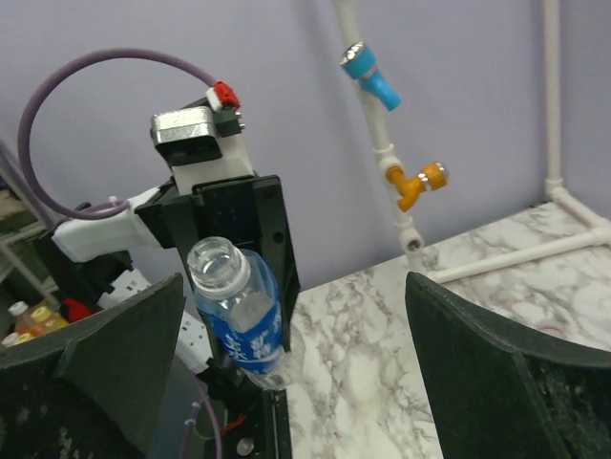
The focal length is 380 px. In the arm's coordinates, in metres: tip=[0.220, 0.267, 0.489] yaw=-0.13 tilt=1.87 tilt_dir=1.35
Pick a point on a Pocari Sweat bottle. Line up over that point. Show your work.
Pocari Sweat bottle: at (236, 287)
Going straight down, the gripper lands: below the picture
Gap right in the picture ≈ -0.044 m
Gap up in the picture ≈ 0.045 m
Picture right, in the arm's axes = (cos(yaw), sin(yaw)) = (cos(-0.13), sin(-0.13)) = (0.992, -0.130)
Picture up, in the arm's axes = (-sin(yaw), cos(yaw)) = (0.130, 0.992)
Move = gap right · picture right + gap up · picture up = -0.044 · (0.992, -0.130) + 0.045 · (0.130, 0.992) = (-0.038, 0.050) m
Goal = tip + move = (0.220, 0.267) + (-0.038, 0.050) = (0.182, 0.317) m
Distance to move = √((-0.038)² + 0.050²) = 0.063 m
Already lined up (within 0.02 m)? 0.063 ≥ 0.02, so no
